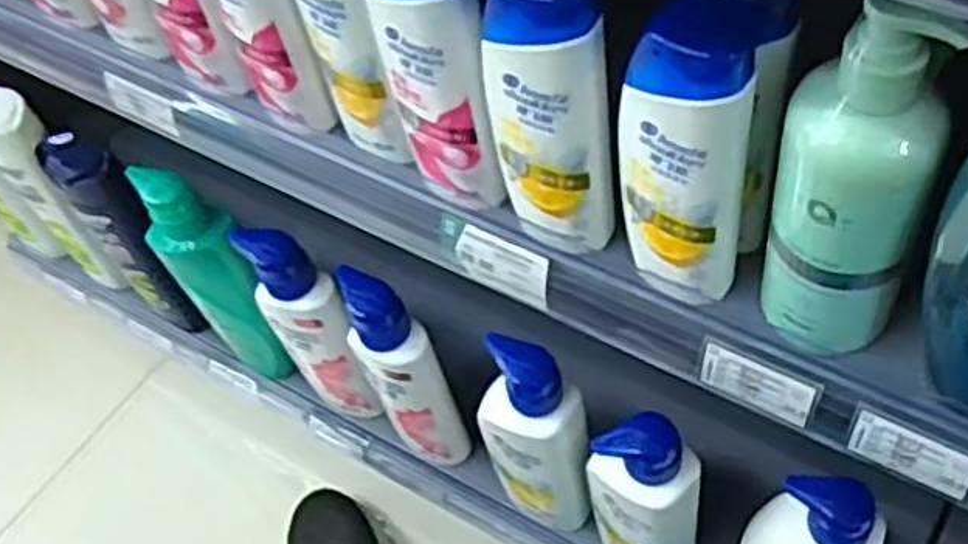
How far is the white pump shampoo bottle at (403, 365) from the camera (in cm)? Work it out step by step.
Edges: (349, 266), (453, 466)
True size ≈ 16.6 cm
Size in the image = √((453 - 349)² + (466 - 266)²) = 225 px
Focal length ≈ 970 px
Distance from the camera = focal length · true size / size in the image = 970 · 16.6 / 225 = 71.6 cm
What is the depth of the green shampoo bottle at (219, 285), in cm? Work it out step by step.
Edges: (130, 165), (290, 375)
True size ≈ 20.6 cm
Size in the image = √((290 - 130)² + (375 - 165)²) = 264 px
Distance from the camera = focal length · true size / size in the image = 970 · 20.6 / 264 = 75.7 cm
